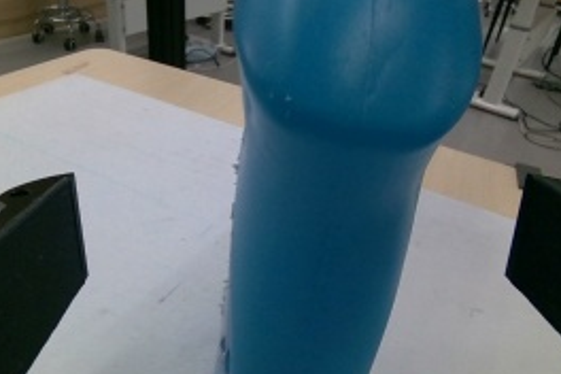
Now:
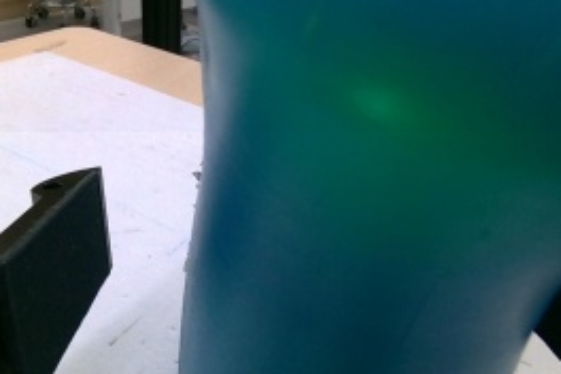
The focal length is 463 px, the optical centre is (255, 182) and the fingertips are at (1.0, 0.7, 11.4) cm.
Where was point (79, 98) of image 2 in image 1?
[111, 114]
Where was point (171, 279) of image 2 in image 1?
[202, 255]
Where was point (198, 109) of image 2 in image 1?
[212, 120]
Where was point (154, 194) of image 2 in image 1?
[182, 191]
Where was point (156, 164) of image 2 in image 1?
[182, 166]
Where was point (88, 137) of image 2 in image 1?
[123, 146]
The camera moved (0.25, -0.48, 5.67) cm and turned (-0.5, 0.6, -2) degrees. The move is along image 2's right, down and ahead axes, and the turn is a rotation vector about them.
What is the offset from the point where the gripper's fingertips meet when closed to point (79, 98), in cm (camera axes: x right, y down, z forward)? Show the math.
In image 1: (111, 114)
Lens distortion: small
Corrected for the turn = (111, 114) rotated by (0.5, -0.6, 2) degrees = (108, 105)
Parallax in x = 108 - 79 = 29 px
Pixels from centre = 108 - 255 = -147 px
Depth = (focal length * move right - pixels from centre * move ahead) / parallax = (463 * 0.25 - (-147) * 5.67) / 29 = (115.75 - (-833.49)) / 29 = 949.24 / 29 = 32.7 cm
Right of the camera = (x - centre x) * depth / focal length = (79 - 255) * 32.7 / 463 = -12.4 cm
Down from the camera = (y - centre y) * depth / focal length = (98 - 182) * 32.7 / 463 = -5.9 cm
From the fingertips = (right, down, depth) - fingertips = (-12.4, -5.9, 32.7) - (1.0, 0.7, 11.4) = (-13.4, -6.6, 21.3) cm
Between the fingers? no
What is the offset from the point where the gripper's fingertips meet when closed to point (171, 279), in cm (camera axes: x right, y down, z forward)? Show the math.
In image 1: (202, 255)
Lens distortion: small
Corrected for the turn = (202, 255) rotated by (0.5, -0.6, 2) degrees = (195, 249)
Parallax in y = 249 - 279 = -30 px
Pixels from centre = 249 - 182 = 67 px
Depth = (focal length * move down - pixels from centre * move ahead) / parallax = (463 * (-0.48) - 67 * 5.67) / (-30) = (-222.24 - 379.89) / (-30) = -602.13 / (-30) = 20.1 cm
Right of the camera = (x - centre x) * depth / focal length = (171 - 255) * 20.1 / 463 = -3.6 cm
Down from the camera = (y - centre y) * depth / focal length = (279 - 182) * 20.1 / 463 = 4.2 cm
From the fingertips = (right, down, depth) - fingertips = (-3.6, 4.2, 20.1) - (1.0, 0.7, 11.4) = (-4.6, 3.5, 8.7) cm
Between the fingers? no
